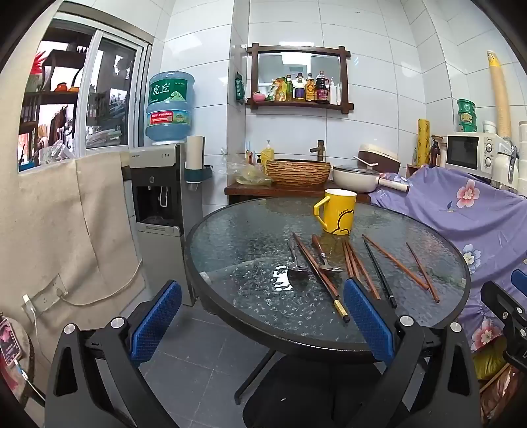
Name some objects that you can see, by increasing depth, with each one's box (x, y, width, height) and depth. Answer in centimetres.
- wooden chopstick: [292, 232, 58, 91]; 29.3 cm
- metal spoon: [288, 236, 20, 36]; 36.0 cm
- yellow mug: [313, 189, 44, 46]; 48.1 cm
- blue water bottle: [146, 71, 48, 71]; 81.0 cm
- water dispenser: [130, 142, 73, 163]; 96.9 cm
- white cooking pot: [333, 166, 77, 27]; 97.1 cm
- yellow soap bottle: [261, 140, 13, 34]; 137.1 cm

